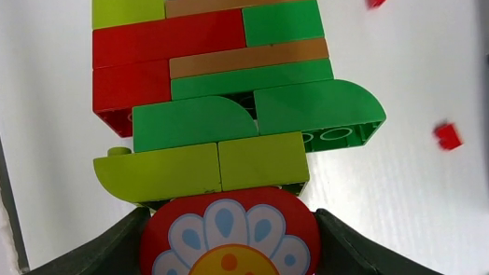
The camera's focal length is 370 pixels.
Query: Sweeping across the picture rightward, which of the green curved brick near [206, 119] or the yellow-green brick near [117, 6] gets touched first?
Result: The yellow-green brick.
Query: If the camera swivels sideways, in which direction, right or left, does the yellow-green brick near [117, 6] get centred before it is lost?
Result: Left.
